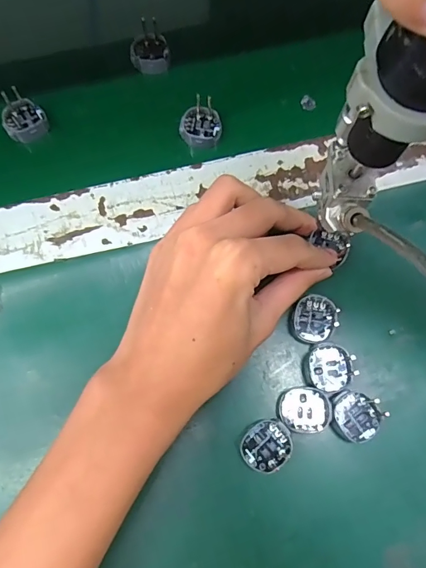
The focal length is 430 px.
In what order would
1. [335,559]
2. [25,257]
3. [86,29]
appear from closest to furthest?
[335,559] < [25,257] < [86,29]

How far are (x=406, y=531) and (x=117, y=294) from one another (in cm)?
21.1

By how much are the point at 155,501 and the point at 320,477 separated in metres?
0.093

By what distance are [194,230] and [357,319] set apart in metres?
0.120

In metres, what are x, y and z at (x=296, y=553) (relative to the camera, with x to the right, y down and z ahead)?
(0.044, 0.144, 0.227)

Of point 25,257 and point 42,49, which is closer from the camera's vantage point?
point 25,257

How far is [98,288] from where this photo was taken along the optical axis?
26.7 centimetres

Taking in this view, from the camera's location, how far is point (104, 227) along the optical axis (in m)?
0.277

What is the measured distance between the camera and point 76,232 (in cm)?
27.6

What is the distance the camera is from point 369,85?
139 millimetres

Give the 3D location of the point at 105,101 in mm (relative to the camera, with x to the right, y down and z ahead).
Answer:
(-83, -141, 330)

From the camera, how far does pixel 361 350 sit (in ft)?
0.836

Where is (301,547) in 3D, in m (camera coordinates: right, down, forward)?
(0.048, 0.141, 0.228)

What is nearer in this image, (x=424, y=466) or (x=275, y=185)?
(x=424, y=466)

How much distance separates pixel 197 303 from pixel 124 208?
0.113 meters

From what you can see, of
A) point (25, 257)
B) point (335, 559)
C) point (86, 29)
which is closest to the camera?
point (335, 559)

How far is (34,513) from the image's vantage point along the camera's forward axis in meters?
0.194

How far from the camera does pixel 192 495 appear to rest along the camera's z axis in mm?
235

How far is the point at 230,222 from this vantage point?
0.217 meters

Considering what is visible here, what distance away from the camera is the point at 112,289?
0.269 metres

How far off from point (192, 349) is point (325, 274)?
102 mm

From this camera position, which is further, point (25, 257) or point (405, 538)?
point (25, 257)

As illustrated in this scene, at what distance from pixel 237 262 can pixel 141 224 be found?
4.11 inches
